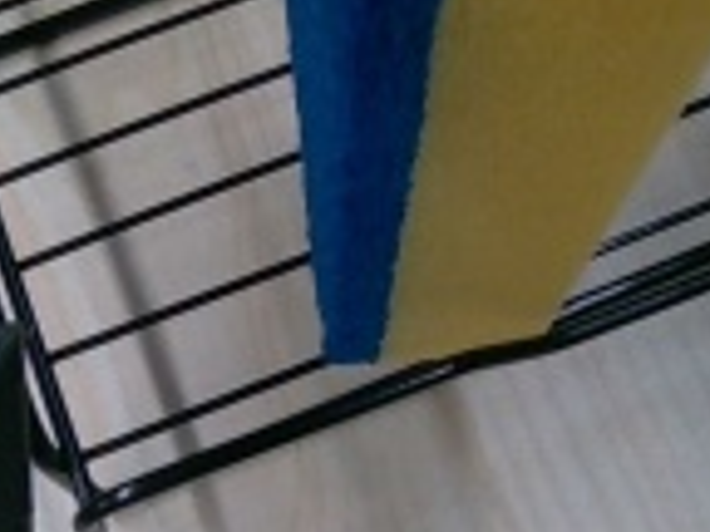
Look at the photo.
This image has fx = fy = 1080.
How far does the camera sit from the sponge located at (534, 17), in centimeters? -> 8.5 cm
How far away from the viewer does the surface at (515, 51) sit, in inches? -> 3.5 in
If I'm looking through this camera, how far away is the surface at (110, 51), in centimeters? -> 23.8 cm
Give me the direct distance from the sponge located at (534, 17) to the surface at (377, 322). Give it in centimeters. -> 6.5 cm
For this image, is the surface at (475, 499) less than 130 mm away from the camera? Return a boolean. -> false
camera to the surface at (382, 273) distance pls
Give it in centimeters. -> 12.8 cm
